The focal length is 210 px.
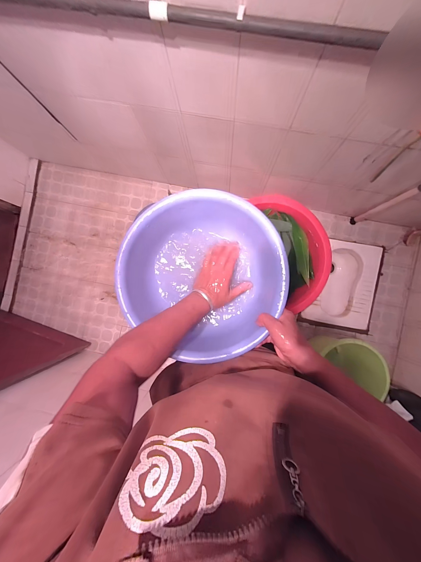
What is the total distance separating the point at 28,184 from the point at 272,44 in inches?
64.87

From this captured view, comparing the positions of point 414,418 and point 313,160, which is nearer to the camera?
point 313,160

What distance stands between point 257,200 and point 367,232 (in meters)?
0.697

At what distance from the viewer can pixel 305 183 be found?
1.043 meters

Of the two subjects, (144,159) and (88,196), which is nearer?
(144,159)

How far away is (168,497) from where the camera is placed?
14.0 cm

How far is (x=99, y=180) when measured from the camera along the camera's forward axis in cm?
136.0

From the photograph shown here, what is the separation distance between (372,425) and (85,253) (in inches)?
63.71

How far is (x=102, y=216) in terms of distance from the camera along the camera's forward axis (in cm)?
140.6

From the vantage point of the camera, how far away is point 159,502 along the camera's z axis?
0.138 m

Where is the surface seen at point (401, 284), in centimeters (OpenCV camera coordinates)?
(112.4, 2.1, 123.8)

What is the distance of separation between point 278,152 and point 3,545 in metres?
1.099

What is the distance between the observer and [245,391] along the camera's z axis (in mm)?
229

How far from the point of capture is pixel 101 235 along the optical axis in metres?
1.438

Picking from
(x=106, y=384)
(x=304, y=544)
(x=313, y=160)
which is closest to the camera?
(x=304, y=544)

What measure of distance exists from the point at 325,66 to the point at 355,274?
110.7 centimetres

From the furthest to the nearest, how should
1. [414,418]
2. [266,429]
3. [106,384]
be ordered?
[414,418] > [106,384] > [266,429]

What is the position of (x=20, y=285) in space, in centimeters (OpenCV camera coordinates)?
(-132.3, 3.6, 143.0)

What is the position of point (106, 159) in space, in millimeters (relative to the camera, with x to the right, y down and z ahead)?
(-633, -733, 1263)

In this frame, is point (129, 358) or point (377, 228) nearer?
point (129, 358)

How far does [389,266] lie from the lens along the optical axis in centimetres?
126.2

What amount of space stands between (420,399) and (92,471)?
142.3cm

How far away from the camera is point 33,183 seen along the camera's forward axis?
141.6 cm
